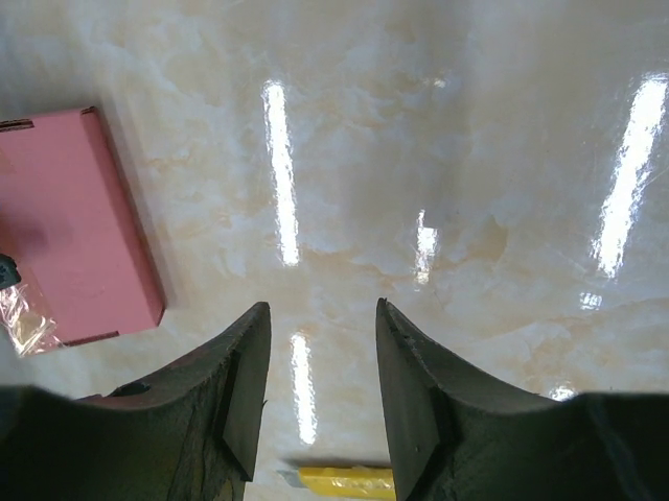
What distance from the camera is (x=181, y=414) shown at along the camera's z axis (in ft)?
0.20

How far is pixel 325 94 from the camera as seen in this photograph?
0.569 ft

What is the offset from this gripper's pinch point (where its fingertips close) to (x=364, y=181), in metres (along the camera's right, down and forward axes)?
(0.017, -0.053, 0.035)

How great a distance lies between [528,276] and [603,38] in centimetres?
9.1

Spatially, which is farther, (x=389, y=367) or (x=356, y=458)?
(x=356, y=458)

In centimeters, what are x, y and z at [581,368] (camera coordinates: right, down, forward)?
(11.3, 5.2, 18.5)

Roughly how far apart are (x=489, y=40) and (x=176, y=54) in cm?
13.8

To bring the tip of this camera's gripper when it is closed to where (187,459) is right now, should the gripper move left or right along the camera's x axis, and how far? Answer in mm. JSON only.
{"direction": "left", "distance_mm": 19}

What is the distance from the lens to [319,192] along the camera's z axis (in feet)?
0.64

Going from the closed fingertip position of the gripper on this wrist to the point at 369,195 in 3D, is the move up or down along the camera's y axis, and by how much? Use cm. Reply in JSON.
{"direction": "up", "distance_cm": 4.7}

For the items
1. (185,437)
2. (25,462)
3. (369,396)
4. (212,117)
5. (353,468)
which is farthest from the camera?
(353,468)

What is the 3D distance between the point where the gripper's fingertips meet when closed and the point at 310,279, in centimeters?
7.0

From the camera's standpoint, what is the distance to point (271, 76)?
0.18 m

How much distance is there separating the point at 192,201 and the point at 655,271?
0.709ft

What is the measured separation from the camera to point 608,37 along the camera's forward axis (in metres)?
0.13

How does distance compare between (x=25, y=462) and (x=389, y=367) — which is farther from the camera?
(x=389, y=367)

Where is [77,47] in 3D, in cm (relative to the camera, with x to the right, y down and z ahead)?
(-13.2, -10.6, 20.8)

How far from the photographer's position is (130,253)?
22.8 centimetres

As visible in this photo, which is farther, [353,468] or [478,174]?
[353,468]

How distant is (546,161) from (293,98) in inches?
4.20

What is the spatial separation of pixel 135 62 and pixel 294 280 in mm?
135

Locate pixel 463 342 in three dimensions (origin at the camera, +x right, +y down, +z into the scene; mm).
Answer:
(63, 44, 201)

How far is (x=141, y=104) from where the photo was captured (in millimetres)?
209

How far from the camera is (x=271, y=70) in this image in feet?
0.58

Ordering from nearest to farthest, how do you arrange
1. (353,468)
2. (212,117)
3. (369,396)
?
(212,117)
(369,396)
(353,468)

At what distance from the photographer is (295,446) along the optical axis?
0.29 meters

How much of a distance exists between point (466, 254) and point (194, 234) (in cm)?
14.8
